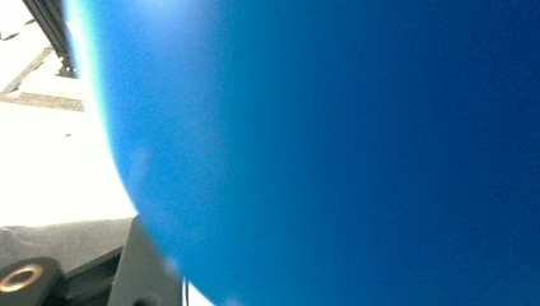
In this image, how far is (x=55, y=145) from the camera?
98.1 centimetres

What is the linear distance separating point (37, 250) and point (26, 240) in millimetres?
27

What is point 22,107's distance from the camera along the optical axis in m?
1.067

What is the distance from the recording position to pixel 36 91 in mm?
1101

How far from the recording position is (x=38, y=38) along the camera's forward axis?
1.278 m

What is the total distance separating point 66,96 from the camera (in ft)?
3.608

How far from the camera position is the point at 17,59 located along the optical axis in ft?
3.909

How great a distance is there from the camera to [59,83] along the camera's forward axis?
1.126 metres

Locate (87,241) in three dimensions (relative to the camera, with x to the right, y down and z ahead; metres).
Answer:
(-0.269, 0.131, 0.405)

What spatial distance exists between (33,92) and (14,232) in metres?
0.995

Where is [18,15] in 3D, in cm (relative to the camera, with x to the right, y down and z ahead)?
(-121.0, -65.8, 133.0)

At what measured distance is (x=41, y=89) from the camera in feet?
3.629

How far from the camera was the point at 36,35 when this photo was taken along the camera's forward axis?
1292 millimetres

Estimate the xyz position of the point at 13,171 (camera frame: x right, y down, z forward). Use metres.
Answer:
(-0.848, 0.062, 0.910)
